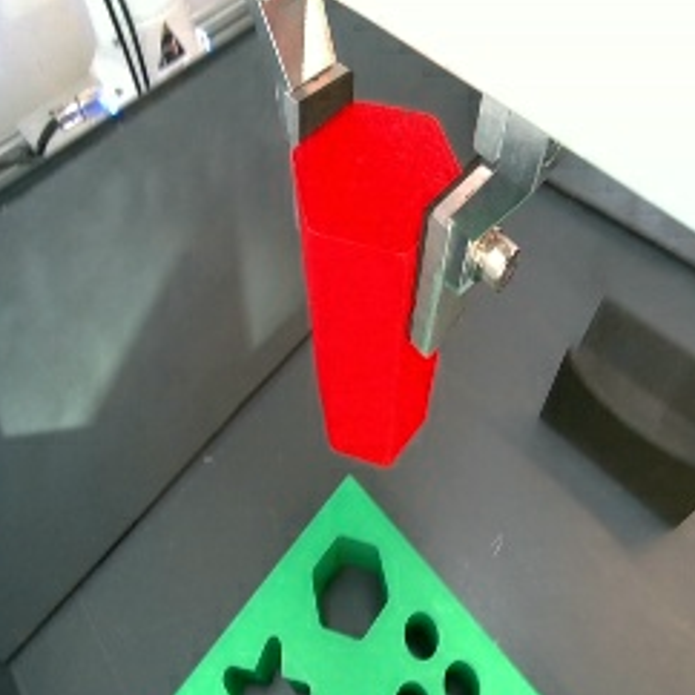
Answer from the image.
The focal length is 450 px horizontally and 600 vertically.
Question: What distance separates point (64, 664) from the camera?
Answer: It's about 333 mm away.

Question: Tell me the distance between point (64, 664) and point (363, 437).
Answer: About 311 mm.

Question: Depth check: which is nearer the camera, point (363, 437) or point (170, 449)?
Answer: Point (363, 437).

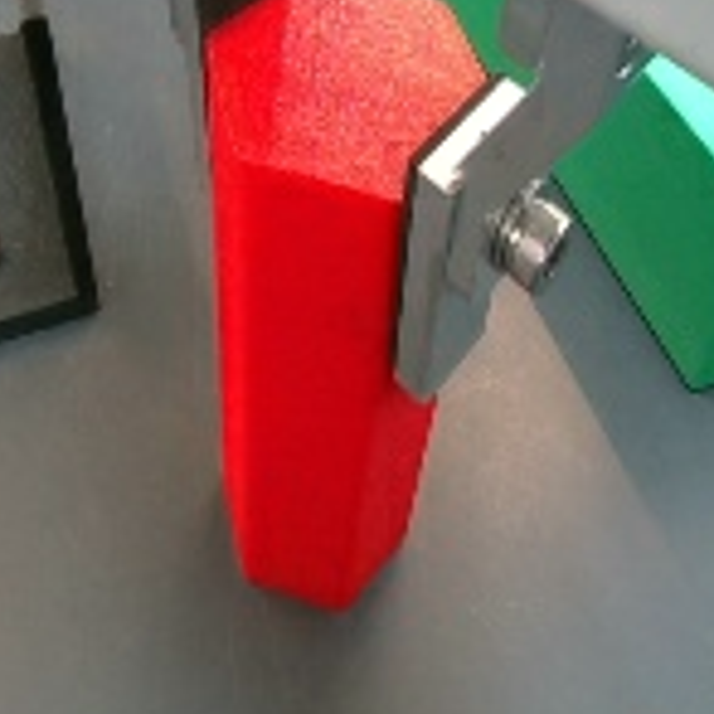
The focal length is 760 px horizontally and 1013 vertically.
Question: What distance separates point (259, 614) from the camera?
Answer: It's about 186 mm away.

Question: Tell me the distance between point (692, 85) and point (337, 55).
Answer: About 136 mm.

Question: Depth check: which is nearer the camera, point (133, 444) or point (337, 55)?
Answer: Point (337, 55).

